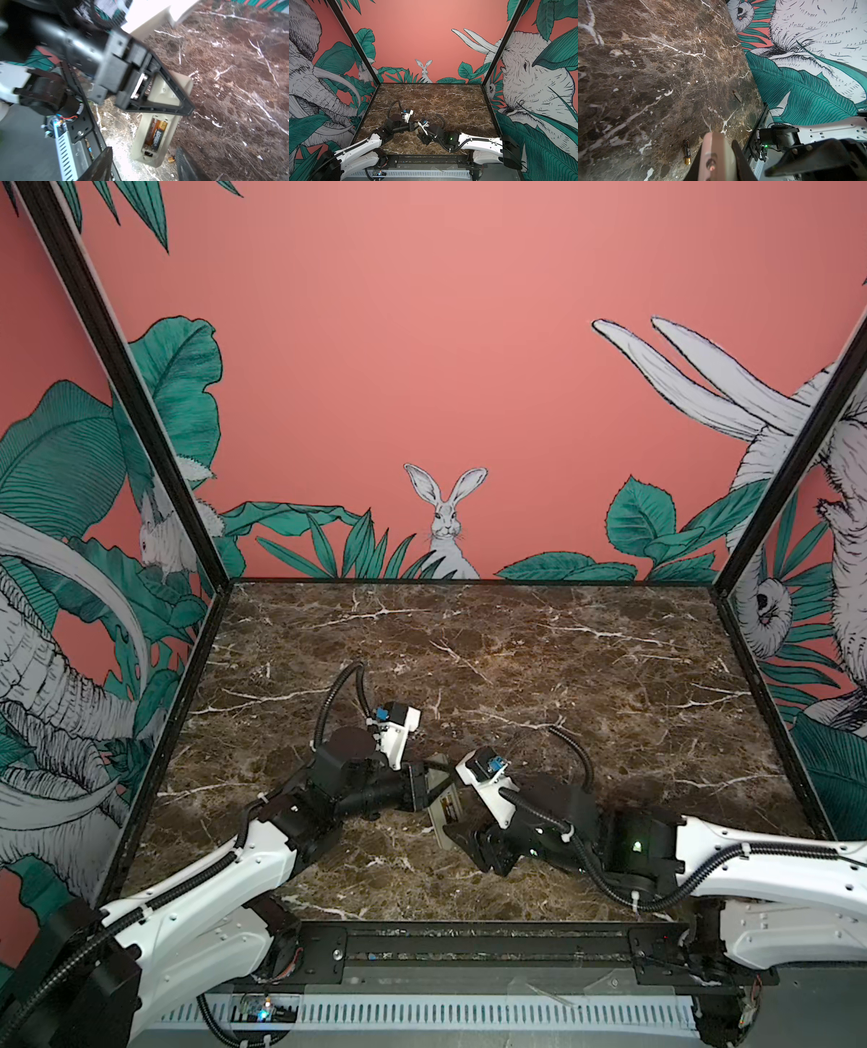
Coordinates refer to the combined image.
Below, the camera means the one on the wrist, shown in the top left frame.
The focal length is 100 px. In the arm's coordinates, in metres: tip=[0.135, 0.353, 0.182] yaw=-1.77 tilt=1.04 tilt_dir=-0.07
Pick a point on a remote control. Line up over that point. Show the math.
Remote control: pixel (169, 137)
Spot straight below the gripper: (151, 154)
Gap right in the picture ≈ 0.026 m
Gap up in the picture ≈ 0.018 m
Picture right, in the arm's axes = (cos(yaw), sin(yaw)) = (cos(-1.77), sin(-1.77)) = (-0.198, -0.980)
Picture up, in the arm's axes = (-sin(yaw), cos(yaw)) = (0.980, -0.198)
Move = gap right × picture right + gap up × picture up = 0.026 × (-0.198, -0.980) + 0.018 × (0.980, -0.198) = (0.012, -0.029) m
Goal = tip + move = (0.135, 0.353) + (0.012, -0.029) = (0.147, 0.324) m
Length of the move = √(0.012² + (-0.029)²) = 0.031 m
Already lined up (within 0.02 m)? 0.031 ≥ 0.02, so no
